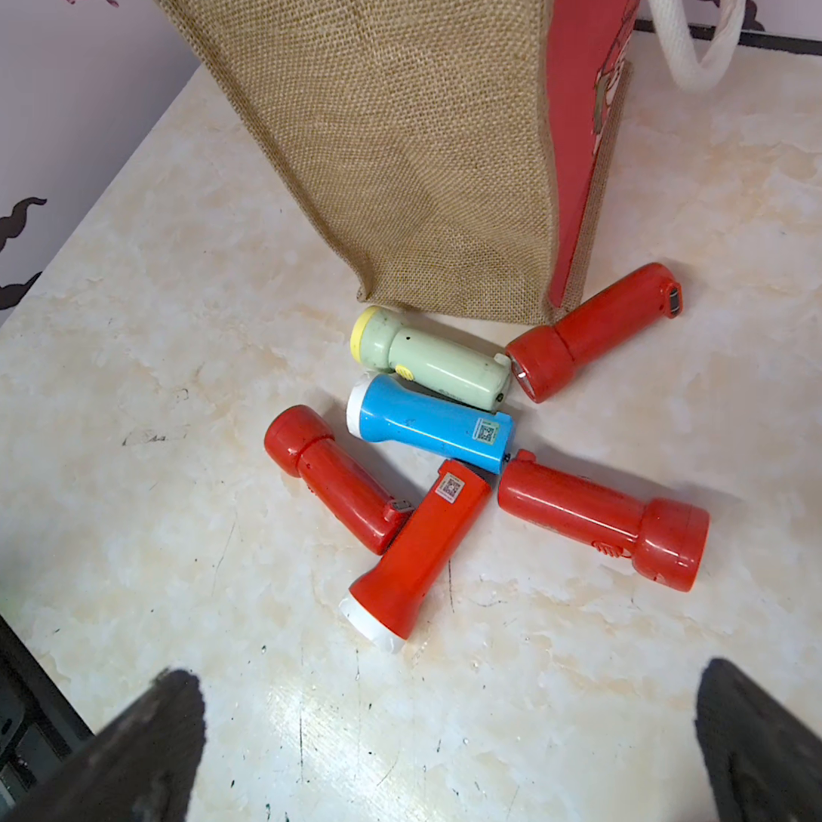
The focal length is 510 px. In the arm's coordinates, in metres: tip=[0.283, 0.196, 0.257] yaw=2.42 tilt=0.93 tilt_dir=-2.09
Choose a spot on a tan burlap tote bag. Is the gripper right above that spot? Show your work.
Tan burlap tote bag: pixel (416, 143)
Spot straight below the gripper: (554, 675)
Offset right in the picture ≈ -0.041 m
Offset up in the picture ≈ 0.241 m
Picture right, in the arm's axes = (cos(yaw), sin(yaw)) = (cos(2.42), sin(2.42)) = (-0.751, 0.661)
Picture up, in the arm's axes = (-sin(yaw), cos(yaw)) = (-0.661, -0.751)
Move = offset right * picture right + offset up * picture up = -0.041 * (-0.751, 0.661) + 0.241 * (-0.661, -0.751) = (-0.129, -0.208) m
Target = tip + move = (0.283, 0.196) + (-0.129, -0.208) = (0.154, -0.012) m
Length of the move = sqrt((-0.129)^2 + (-0.208)^2) = 0.245 m
Lined up (within 0.02 m)? 0.245 >= 0.02, so no
